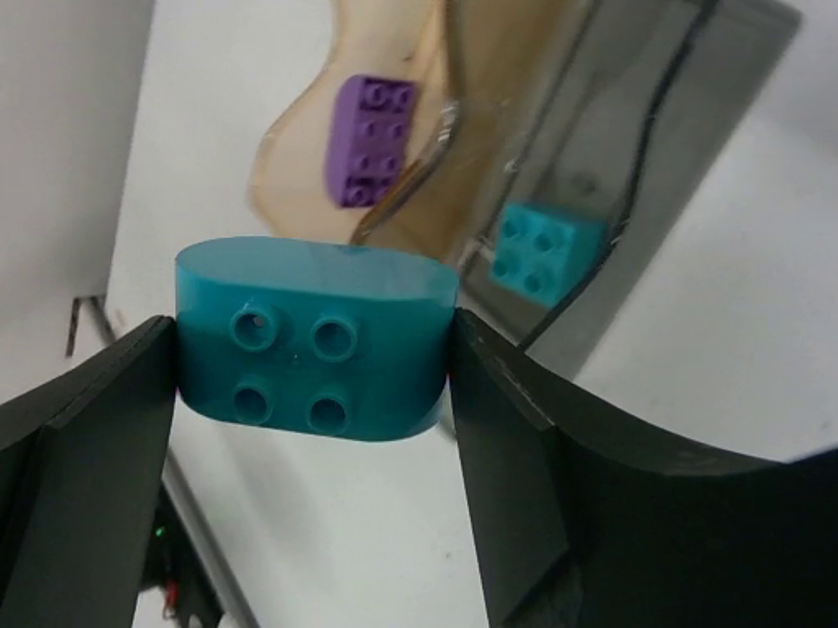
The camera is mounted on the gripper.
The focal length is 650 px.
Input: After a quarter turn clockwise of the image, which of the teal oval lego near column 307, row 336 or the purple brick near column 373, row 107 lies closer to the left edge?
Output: the teal oval lego
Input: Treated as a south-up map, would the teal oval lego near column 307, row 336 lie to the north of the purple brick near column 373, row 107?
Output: yes
